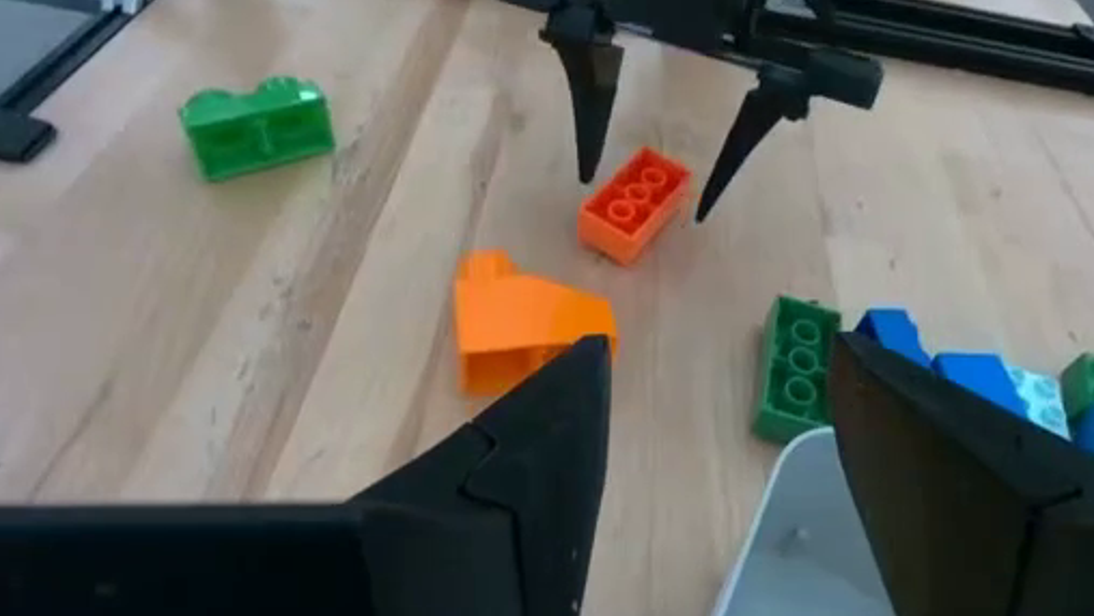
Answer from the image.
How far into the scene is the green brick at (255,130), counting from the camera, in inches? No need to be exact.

13

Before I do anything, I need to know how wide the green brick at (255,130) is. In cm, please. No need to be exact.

4

